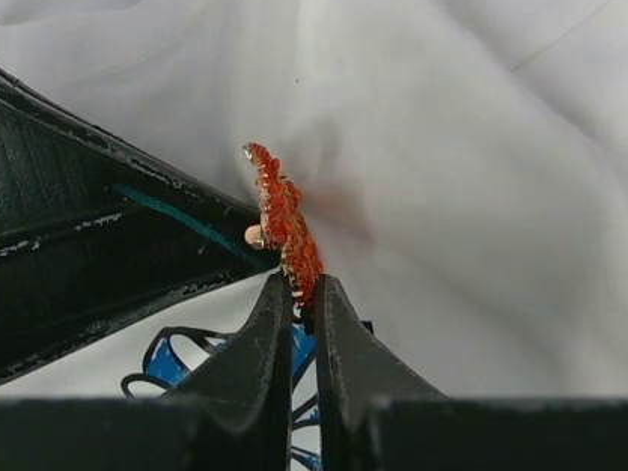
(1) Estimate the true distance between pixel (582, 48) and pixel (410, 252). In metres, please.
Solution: 0.067 m
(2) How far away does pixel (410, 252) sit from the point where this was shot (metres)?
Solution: 0.155 m
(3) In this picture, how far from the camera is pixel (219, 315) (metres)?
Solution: 0.175 m
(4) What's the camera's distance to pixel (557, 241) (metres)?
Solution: 0.136 m
